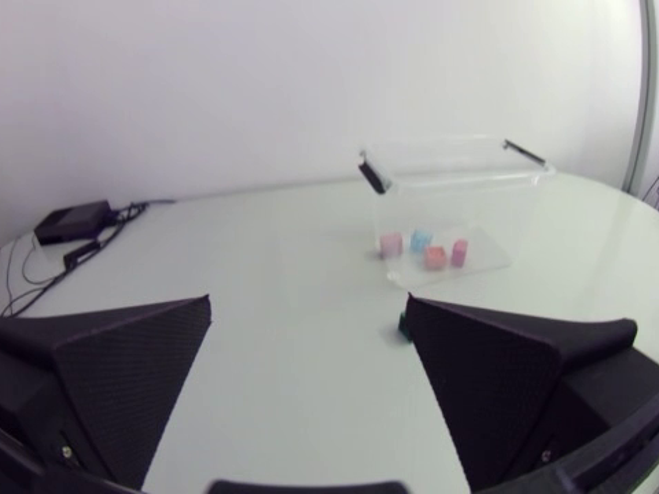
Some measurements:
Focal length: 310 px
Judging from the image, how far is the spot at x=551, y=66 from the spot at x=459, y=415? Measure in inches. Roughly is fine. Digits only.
42
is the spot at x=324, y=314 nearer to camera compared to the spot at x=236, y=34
Yes.
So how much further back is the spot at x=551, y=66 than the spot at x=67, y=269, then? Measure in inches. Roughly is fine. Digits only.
6
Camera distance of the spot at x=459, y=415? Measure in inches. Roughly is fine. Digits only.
3
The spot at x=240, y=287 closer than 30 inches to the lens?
Yes.
